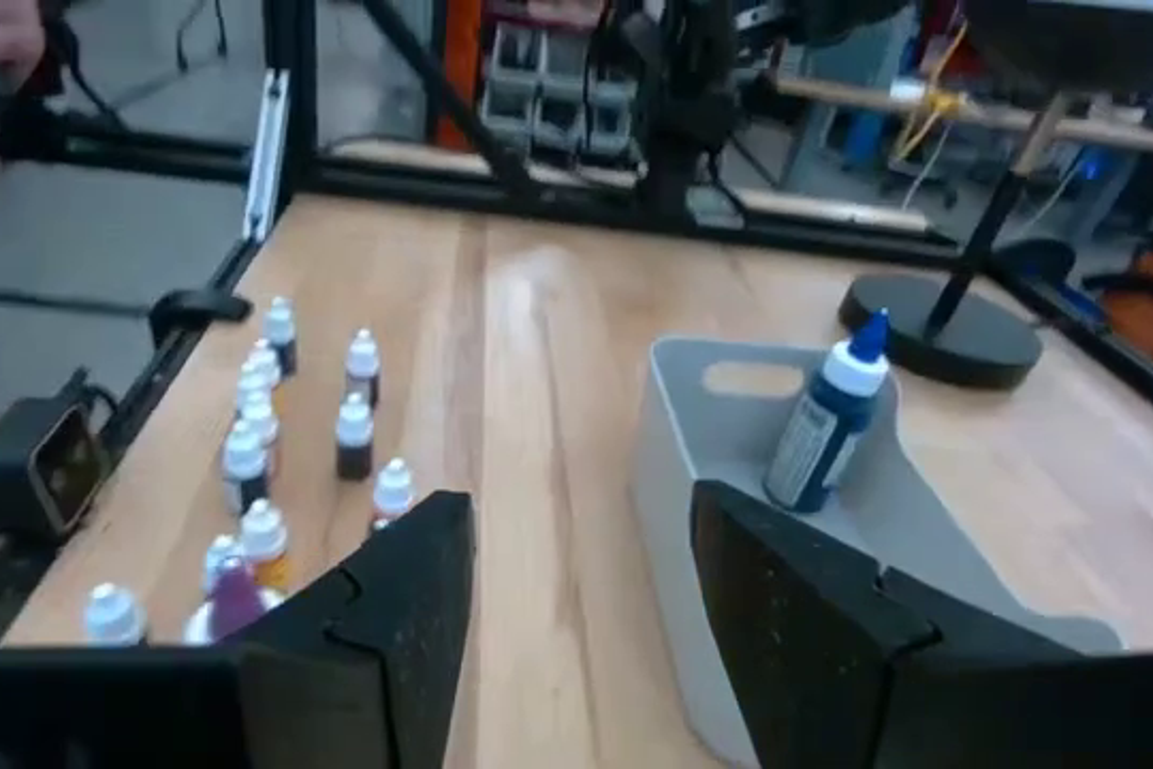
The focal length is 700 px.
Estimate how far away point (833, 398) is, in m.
0.344
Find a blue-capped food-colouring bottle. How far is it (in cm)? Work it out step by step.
Pixel: (835, 409)
Edge pixels: (803, 393), (865, 426)
Size in the image = √((865 − 803)² + (426 − 393)²) = 70 px
True size ≈ 3.4 cm
Distance from the camera = focal length × true size ÷ size in the image = 700 × 3.4 ÷ 70 = 34.0 cm
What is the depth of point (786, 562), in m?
0.077
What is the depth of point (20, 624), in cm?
27.2
